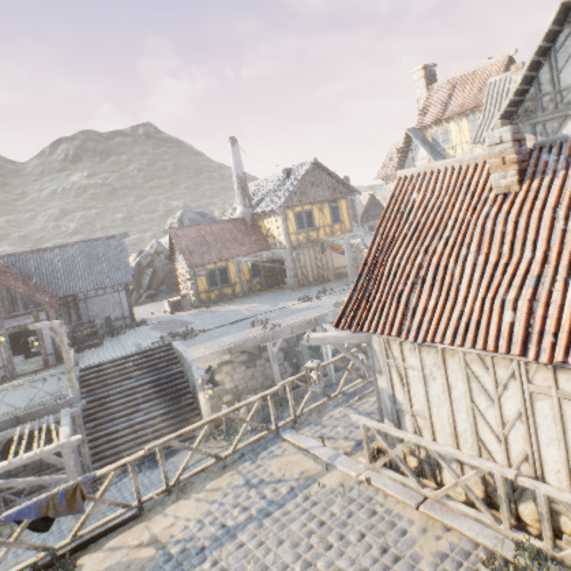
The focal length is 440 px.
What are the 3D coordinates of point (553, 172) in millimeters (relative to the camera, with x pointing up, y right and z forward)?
(2004, 4727, 7320)

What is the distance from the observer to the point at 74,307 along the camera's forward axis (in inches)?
1100

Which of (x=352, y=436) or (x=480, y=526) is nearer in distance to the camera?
(x=480, y=526)

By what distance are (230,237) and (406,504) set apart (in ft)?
88.2

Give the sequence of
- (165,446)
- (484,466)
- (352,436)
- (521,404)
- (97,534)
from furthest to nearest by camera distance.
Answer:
1. (165,446)
2. (352,436)
3. (97,534)
4. (484,466)
5. (521,404)

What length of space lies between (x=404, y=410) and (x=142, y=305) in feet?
105

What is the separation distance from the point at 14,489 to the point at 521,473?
663 inches

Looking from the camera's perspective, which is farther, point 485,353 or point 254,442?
point 254,442

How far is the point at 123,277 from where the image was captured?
2839 centimetres

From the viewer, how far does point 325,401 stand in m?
12.6

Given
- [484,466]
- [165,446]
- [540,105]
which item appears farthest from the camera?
[165,446]

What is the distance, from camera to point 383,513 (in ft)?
27.1

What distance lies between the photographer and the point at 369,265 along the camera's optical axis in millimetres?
9662

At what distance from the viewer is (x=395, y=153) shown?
36.6 m

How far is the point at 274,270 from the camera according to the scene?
3315cm

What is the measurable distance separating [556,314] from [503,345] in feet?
2.79

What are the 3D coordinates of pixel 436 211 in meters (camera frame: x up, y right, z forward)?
(1.58, 3.19, 8.96)

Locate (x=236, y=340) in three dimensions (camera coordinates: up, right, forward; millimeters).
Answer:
(-2477, -2320, 21416)

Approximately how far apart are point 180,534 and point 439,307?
21.0ft

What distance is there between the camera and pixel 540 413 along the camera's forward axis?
640 centimetres

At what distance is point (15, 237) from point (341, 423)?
84241mm

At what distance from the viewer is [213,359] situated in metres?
20.1
